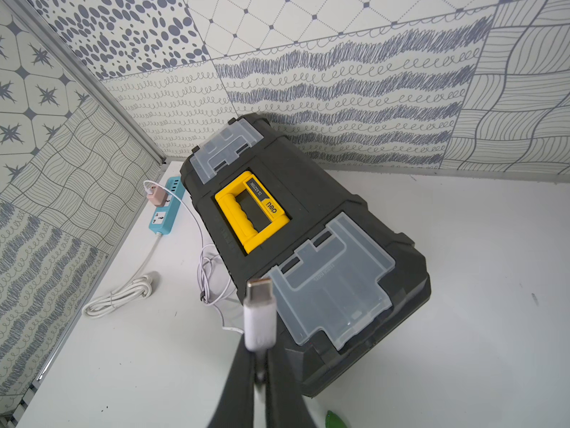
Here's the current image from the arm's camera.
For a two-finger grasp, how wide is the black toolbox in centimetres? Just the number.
18.5
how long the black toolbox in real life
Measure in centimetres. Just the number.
39.3
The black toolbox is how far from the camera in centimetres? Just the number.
35.0
